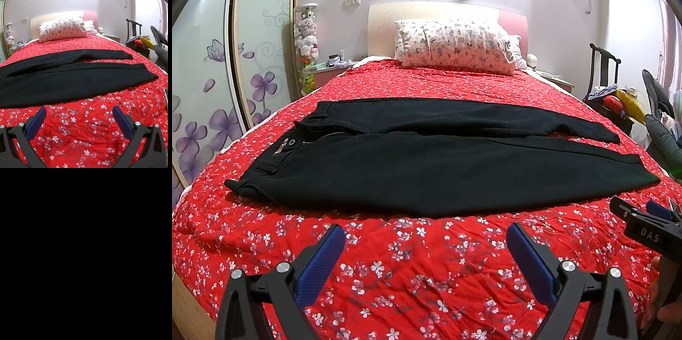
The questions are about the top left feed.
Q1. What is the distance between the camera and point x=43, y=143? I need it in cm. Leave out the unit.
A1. 9.5

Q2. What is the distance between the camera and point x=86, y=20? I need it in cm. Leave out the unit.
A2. 132.7

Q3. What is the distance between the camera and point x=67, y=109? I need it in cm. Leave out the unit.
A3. 15.0

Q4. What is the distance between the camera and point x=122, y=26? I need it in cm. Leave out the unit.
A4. 152.8

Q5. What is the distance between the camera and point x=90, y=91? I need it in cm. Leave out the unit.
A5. 19.3

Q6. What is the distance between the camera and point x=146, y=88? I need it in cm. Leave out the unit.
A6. 20.2

